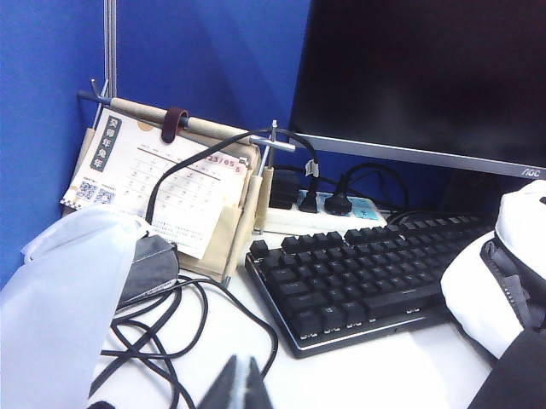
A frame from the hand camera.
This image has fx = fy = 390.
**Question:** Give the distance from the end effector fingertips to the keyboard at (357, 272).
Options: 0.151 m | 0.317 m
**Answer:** 0.317 m

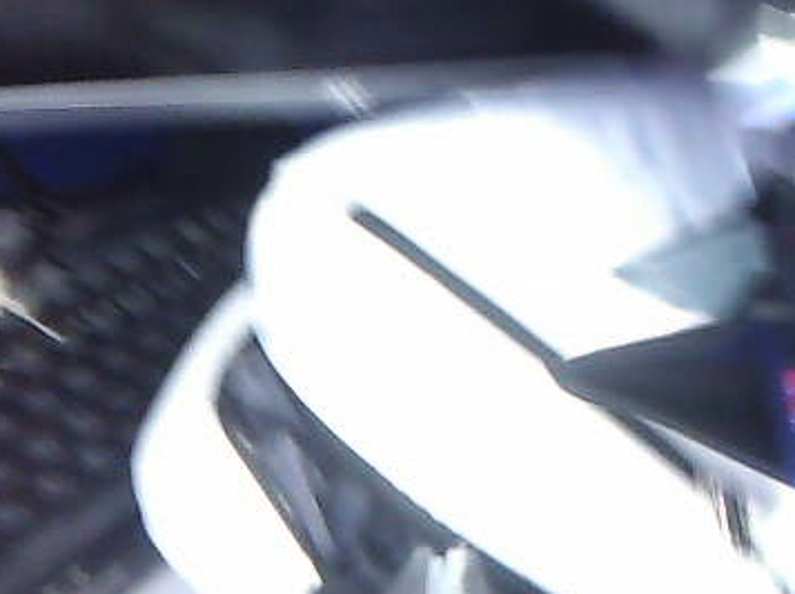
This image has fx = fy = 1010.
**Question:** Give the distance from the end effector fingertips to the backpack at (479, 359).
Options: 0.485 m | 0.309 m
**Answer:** 0.309 m

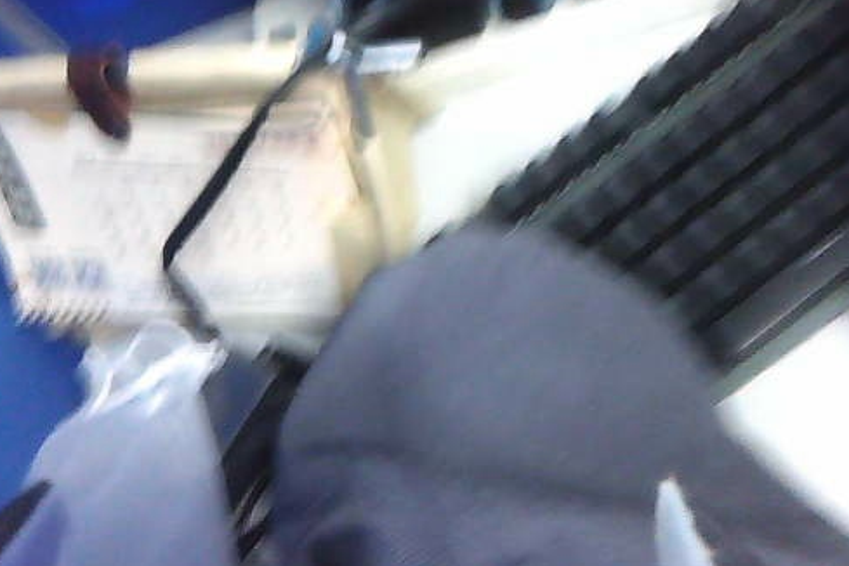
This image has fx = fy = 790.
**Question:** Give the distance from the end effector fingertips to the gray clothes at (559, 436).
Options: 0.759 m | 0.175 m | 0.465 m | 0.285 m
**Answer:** 0.175 m

